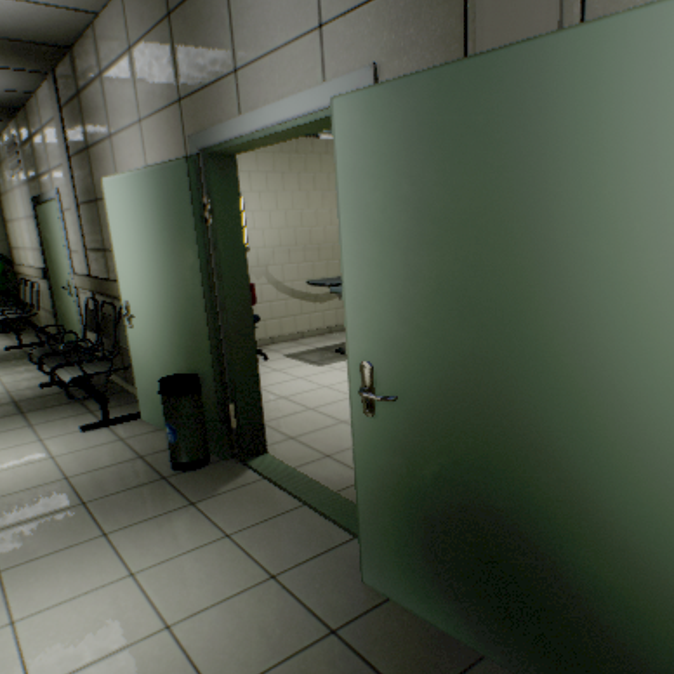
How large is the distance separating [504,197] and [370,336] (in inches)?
29.8

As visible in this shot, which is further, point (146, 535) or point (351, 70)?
point (146, 535)

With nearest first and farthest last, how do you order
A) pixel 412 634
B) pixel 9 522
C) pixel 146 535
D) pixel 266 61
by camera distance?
pixel 412 634 → pixel 266 61 → pixel 146 535 → pixel 9 522

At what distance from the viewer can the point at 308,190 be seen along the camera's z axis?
8.13m

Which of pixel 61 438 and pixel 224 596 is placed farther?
pixel 61 438

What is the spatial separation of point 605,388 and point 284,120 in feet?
6.53

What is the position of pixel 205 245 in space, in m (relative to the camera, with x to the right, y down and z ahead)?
(-0.83, -0.58, 3.71)

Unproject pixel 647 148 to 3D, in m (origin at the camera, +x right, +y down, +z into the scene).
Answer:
(0.74, -0.44, 1.29)

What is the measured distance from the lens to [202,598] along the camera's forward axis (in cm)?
251

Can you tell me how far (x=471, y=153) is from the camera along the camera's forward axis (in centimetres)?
166

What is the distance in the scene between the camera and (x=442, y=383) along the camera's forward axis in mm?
1896

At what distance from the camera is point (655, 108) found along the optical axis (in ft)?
4.14

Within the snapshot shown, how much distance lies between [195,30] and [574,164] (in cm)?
278

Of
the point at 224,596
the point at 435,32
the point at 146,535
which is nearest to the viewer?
the point at 435,32

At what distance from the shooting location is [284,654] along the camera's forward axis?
2.12 meters

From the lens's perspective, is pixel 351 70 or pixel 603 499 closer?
pixel 603 499

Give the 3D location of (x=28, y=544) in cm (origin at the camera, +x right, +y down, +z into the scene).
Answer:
(-167, 114, 312)

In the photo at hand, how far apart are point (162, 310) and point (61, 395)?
2.60m

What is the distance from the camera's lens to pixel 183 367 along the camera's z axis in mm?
4180

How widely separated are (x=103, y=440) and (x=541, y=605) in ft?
12.8

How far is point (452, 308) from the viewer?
1809 millimetres

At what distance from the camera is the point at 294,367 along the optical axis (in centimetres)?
664

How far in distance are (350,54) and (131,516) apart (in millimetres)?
2733
